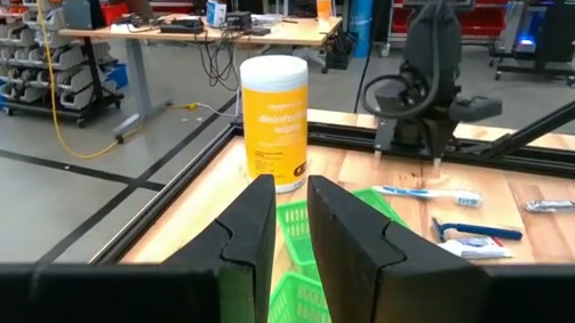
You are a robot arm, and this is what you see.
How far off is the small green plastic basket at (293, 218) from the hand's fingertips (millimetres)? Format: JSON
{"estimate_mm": 405}
